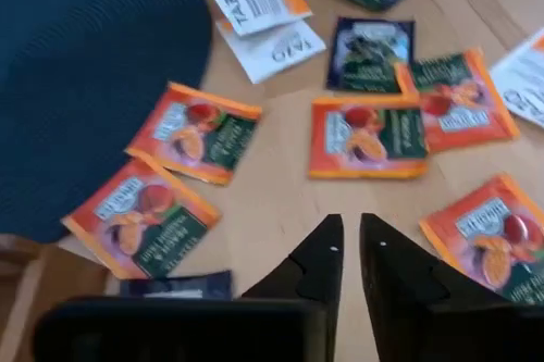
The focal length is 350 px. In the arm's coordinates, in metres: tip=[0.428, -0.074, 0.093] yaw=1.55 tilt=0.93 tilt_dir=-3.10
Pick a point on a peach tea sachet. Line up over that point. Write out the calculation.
Peach tea sachet: at (498, 240)
Where the gripper would land: (348, 303)
Error right in the image ≈ 0.084 m
Error up in the image ≈ 0.030 m
Image right, in the arm's axes = (cos(yaw), sin(yaw)) = (cos(1.55), sin(1.55)) = (0.021, 1.000)
Image up, in the arm's axes = (-sin(yaw), cos(yaw)) = (-1.000, 0.021)
Move = error right * image right + error up * image up = 0.084 * (0.021, 1.000) + 0.030 * (-1.000, 0.021) = (-0.028, 0.085) m
Target = tip + move = (0.428, -0.074) + (-0.028, 0.085) = (0.400, 0.011) m
Distance to move = sqrt((-0.028)^2 + 0.085^2) = 0.089 m
Lined up before moving (within 0.02 m)? 0.089 >= 0.02, so no
